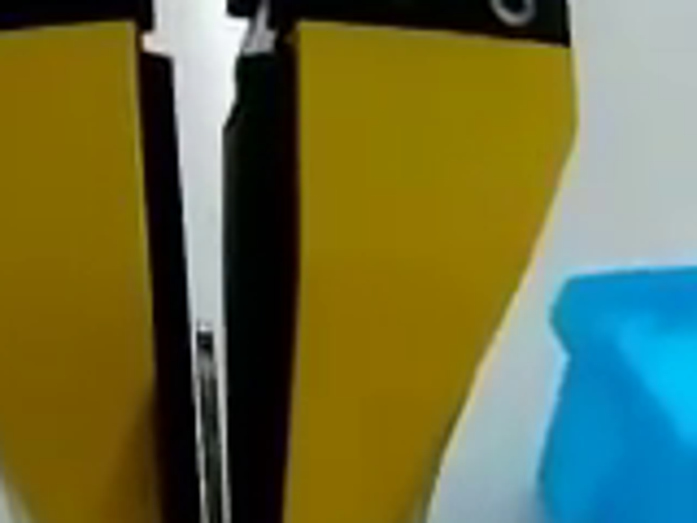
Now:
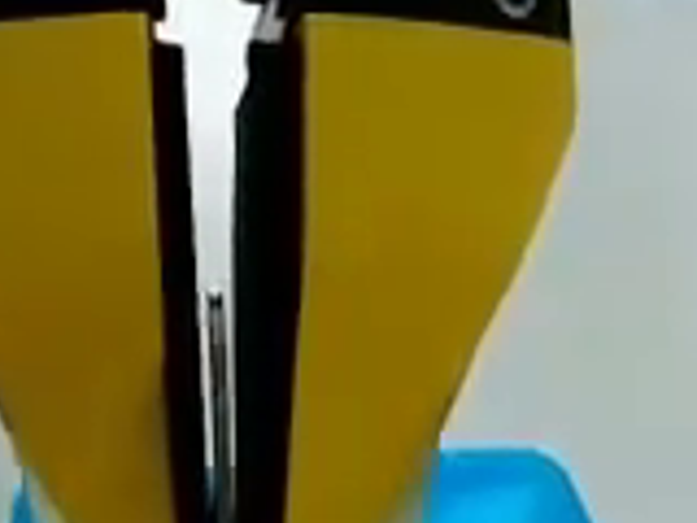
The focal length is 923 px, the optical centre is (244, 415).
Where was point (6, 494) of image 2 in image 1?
hidden
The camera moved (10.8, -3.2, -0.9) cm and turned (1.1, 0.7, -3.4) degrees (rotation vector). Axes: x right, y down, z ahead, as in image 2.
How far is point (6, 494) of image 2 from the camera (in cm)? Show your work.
In image 1: hidden, so can't triangulate
Estimated depth: about 25.5 cm
